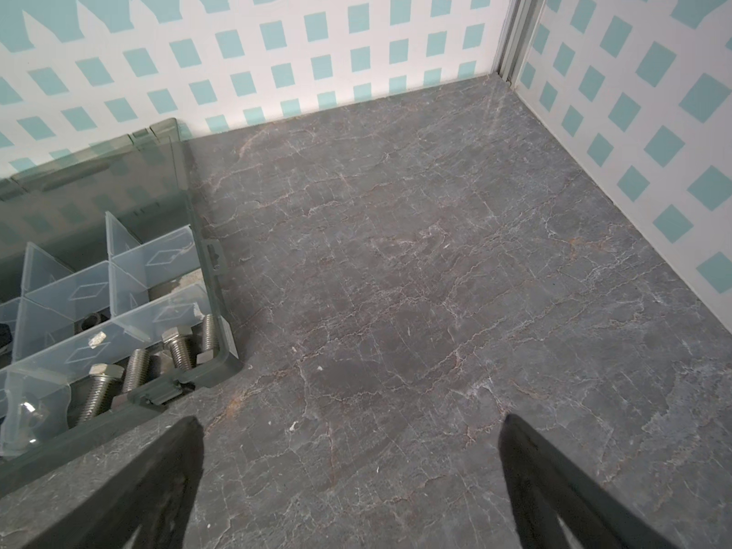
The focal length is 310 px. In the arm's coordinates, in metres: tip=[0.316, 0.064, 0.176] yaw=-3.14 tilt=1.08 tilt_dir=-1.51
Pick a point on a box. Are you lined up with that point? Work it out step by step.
Box: pixel (224, 366)
Where the gripper would land if it went straight down: (369, 469)
Gap right in the picture ≈ -0.110 m
Gap up in the picture ≈ 0.063 m
Picture right, in the arm's axes = (cos(yaw), sin(yaw)) = (cos(-3.14), sin(-3.14)) = (-1.000, -0.002)
Picture up, in the arm's axes = (-sin(yaw), cos(yaw)) = (0.002, -1.000)
Move = gap right × picture right + gap up × picture up = -0.110 × (-1.000, -0.002) + 0.063 × (0.002, -1.000) = (0.110, -0.063) m
Target = tip + move = (0.316, 0.064) + (0.110, -0.063) = (0.426, 0.001) m
Length of the move = √(0.110² + (-0.063)²) = 0.127 m
Lined up (within 0.02 m)? 0.127 ≥ 0.02, so no
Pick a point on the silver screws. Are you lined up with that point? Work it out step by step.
Silver screws: pixel (98, 392)
Where the gripper would land if it went straight down: (369, 469)
Gap right in the picture ≈ -0.221 m
Gap up in the picture ≈ 0.051 m
Picture right, in the arm's axes = (cos(yaw), sin(yaw)) = (cos(-3.14), sin(-3.14)) = (-1.000, -0.002)
Picture up, in the arm's axes = (-sin(yaw), cos(yaw)) = (0.002, -1.000)
Move = gap right × picture right + gap up × picture up = -0.221 × (-1.000, -0.002) + 0.051 × (0.002, -1.000) = (0.221, -0.051) m
Target = tip + move = (0.316, 0.064) + (0.221, -0.051) = (0.537, 0.013) m
Length of the move = √(0.221² + (-0.051)²) = 0.227 m
Lined up (within 0.02 m)? 0.227 ≥ 0.02, so no
